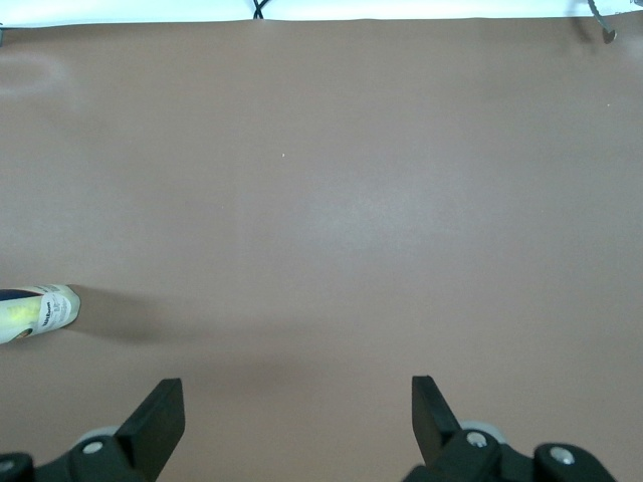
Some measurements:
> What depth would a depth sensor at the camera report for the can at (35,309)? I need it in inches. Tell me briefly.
21.5 in from the camera.
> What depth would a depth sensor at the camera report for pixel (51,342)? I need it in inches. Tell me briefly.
25.4 in from the camera.
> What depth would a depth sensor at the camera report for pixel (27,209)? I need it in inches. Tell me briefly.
25.7 in from the camera.
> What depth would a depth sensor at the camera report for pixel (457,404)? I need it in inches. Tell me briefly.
25.4 in from the camera.
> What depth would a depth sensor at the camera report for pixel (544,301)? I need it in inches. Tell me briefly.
25.7 in from the camera.
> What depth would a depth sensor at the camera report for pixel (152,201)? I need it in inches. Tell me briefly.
25.8 in from the camera.
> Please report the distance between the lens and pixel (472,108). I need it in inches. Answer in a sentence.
Its depth is about 26.2 in.
